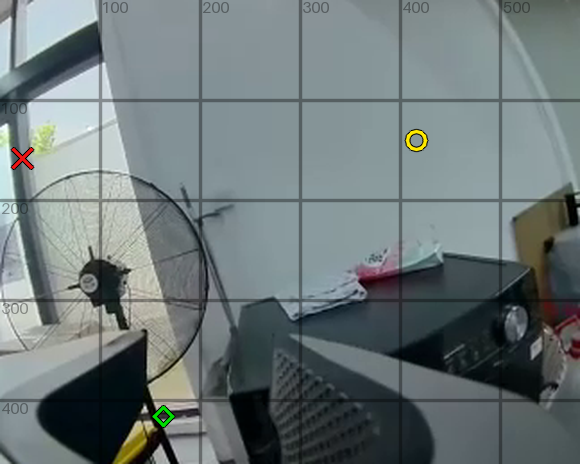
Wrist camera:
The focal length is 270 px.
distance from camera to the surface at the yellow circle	46.9 inches
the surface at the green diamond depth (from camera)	53.6 inches
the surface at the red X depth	46.6 inches
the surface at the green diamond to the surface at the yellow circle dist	78.4 inches
